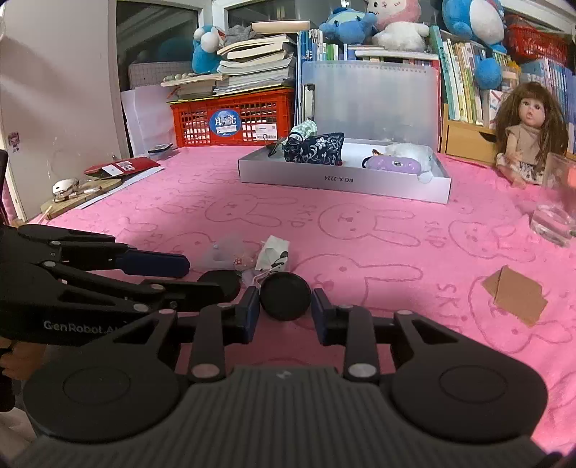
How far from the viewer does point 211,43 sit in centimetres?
60.2

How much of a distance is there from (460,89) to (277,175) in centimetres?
54.3

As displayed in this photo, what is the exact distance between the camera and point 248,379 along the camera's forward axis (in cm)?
5.3

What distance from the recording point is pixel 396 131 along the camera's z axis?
550 millimetres

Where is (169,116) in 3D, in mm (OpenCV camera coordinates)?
(-357, -347, 724)

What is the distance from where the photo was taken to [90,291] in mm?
97

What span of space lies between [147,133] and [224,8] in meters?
0.580

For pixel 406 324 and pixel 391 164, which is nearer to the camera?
pixel 406 324

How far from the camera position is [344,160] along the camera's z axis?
0.474 meters

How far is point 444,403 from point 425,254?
20.0 cm

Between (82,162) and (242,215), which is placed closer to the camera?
(242,215)

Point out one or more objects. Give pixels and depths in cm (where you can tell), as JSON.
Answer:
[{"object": "glass", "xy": [554, 201]}, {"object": "wooden board", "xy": [77, 194], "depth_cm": 40.3}]

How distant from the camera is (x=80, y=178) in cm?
49.4

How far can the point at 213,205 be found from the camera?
33.5 centimetres

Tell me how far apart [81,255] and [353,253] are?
0.215 metres

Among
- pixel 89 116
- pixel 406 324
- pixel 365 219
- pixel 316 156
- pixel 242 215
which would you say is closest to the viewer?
pixel 406 324

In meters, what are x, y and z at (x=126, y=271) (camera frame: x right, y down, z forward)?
(-0.112, 0.030, 0.165)

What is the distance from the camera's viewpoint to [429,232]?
24.7cm
